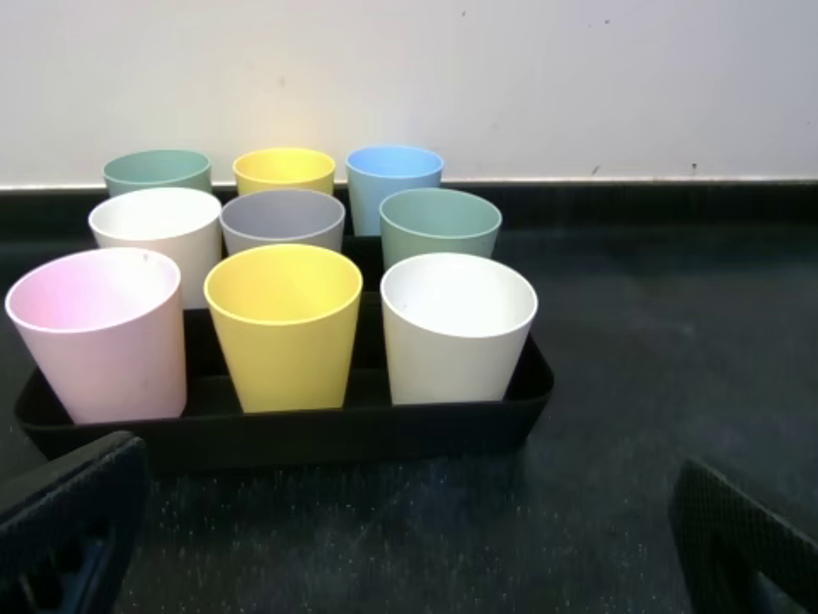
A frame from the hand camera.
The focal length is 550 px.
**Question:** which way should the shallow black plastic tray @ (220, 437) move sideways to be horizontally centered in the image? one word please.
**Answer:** right

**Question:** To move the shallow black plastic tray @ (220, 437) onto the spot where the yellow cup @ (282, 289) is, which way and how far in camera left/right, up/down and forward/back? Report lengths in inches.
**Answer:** 0.9 inches right, then 2.8 inches up, then 1.3 inches forward

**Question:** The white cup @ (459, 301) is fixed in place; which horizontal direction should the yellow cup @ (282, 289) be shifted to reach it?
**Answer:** right

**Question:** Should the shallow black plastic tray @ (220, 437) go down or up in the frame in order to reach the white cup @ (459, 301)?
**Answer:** up

